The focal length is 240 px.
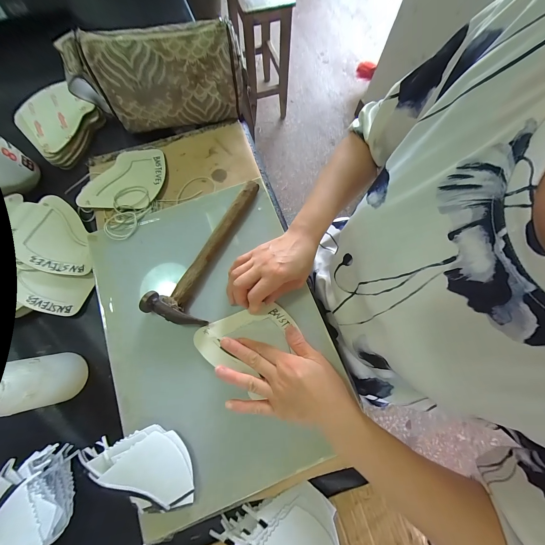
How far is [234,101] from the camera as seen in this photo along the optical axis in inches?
17.04

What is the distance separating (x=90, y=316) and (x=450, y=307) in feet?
1.55

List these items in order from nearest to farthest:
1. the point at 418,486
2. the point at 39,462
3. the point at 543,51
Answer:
the point at 543,51 < the point at 418,486 < the point at 39,462

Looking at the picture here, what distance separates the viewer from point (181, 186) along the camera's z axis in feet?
1.38

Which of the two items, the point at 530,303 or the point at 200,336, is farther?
the point at 200,336

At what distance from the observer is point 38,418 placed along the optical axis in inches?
13.37

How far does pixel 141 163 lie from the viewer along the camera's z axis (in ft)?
1.41

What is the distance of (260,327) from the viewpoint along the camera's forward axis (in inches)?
12.90

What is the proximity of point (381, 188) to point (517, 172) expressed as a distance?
93mm

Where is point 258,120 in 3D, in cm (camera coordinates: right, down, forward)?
(-8.9, -94.3, 147.2)

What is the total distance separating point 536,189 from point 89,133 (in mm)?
645

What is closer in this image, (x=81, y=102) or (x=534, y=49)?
(x=534, y=49)

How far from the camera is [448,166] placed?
0.592ft

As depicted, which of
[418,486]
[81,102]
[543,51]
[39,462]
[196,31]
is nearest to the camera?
[543,51]

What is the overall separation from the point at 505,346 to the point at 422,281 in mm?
69

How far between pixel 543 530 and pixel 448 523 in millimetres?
65

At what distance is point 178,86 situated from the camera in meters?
0.39

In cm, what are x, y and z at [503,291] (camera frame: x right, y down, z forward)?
(15.6, 1.3, 16.0)

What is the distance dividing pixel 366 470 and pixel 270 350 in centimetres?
15.6

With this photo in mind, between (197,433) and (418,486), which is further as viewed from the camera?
(197,433)

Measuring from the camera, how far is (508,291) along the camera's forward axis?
0.16m

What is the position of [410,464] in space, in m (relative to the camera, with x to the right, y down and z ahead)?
(0.140, 0.195, 0.241)

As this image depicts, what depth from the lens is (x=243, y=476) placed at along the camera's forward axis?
281 mm
